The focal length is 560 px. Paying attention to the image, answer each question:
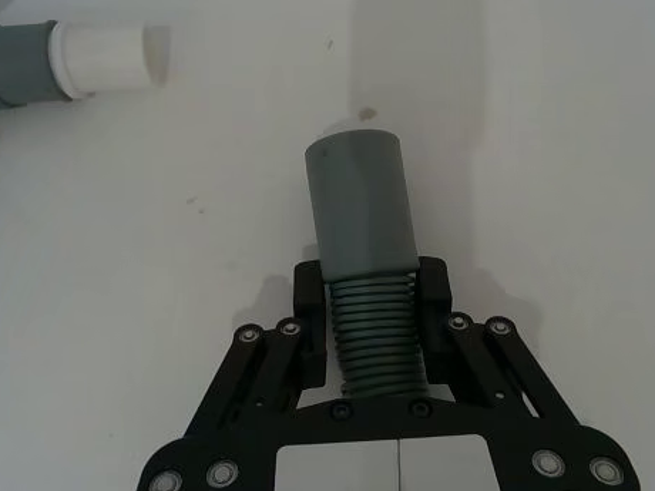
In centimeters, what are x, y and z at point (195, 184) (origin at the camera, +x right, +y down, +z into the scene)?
(-4.7, -2.2, 20.1)

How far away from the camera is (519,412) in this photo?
0.412 feet

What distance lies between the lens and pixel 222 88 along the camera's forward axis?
0.21 meters

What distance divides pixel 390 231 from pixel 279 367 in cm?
5.3

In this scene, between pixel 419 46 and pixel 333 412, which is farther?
pixel 419 46

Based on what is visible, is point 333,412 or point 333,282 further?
point 333,282

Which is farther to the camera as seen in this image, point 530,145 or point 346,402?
point 530,145

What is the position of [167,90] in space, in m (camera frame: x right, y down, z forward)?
(-0.061, -0.059, 0.213)

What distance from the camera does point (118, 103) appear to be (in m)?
0.21

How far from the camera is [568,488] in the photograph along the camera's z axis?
100 millimetres

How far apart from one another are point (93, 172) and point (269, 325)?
0.287 ft

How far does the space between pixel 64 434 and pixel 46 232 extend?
7.0cm

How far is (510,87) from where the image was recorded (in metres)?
0.20

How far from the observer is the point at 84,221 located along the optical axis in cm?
19.9

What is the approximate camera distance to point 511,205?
18.5 centimetres

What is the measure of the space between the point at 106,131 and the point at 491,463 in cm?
17.5

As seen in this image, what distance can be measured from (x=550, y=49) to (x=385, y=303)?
11.9 cm

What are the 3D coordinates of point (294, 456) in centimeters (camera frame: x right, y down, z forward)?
(-0.6, 4.1, 11.0)

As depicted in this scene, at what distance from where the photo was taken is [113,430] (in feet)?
0.57

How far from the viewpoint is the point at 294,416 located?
0.390 ft

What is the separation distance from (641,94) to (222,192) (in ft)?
0.50
